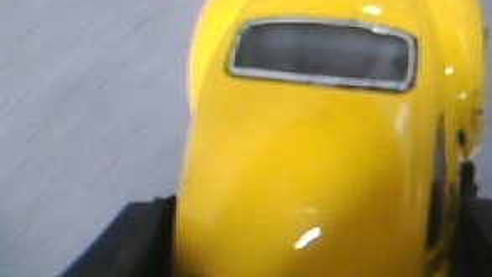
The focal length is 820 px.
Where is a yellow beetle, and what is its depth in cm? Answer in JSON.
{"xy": [336, 59], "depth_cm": 11.1}
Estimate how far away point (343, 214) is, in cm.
10.3
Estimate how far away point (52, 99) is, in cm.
35.4
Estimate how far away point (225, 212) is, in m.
0.105
